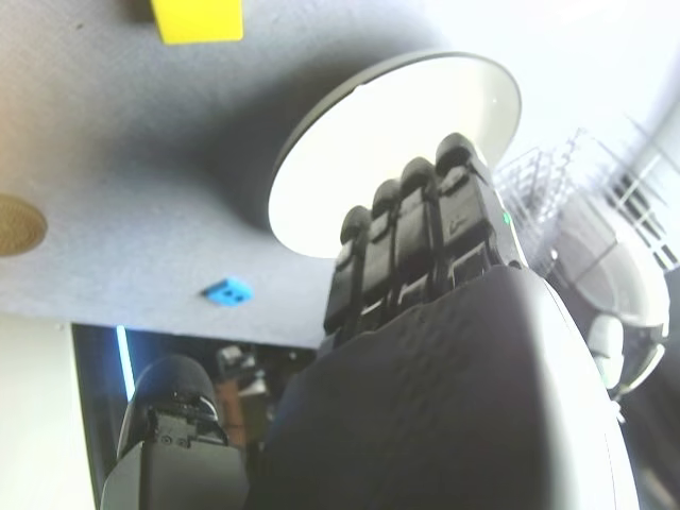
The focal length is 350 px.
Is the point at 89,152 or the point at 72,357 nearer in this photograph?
the point at 89,152

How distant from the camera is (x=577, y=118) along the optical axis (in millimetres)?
336

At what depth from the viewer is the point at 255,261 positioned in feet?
1.026

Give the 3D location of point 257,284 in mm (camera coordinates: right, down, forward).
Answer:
(-107, 13, 352)

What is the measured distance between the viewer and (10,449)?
1.317ft

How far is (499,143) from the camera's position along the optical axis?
252mm

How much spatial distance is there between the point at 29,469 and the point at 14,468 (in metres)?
0.015

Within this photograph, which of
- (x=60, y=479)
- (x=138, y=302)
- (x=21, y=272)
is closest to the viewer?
(x=21, y=272)

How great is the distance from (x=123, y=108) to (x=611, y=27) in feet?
1.044

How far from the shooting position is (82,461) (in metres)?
0.428

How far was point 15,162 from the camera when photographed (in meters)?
0.154

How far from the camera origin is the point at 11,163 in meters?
0.153

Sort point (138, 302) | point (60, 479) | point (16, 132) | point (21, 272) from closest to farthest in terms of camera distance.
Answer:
1. point (16, 132)
2. point (21, 272)
3. point (138, 302)
4. point (60, 479)

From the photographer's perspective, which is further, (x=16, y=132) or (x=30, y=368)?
(x=30, y=368)

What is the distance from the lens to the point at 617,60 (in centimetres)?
28.3

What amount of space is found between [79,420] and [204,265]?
1.162 ft

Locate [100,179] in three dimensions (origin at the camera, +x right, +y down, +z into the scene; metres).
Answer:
(-0.137, -0.048, 0.180)

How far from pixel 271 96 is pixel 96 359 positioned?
0.515 meters

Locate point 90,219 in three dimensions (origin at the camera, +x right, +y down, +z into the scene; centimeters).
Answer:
(-15.7, -3.0, 19.9)

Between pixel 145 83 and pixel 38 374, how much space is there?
0.495 meters

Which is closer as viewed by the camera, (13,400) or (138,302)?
(138,302)

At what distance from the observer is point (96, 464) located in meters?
0.435

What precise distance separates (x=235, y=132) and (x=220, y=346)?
4.935 ft
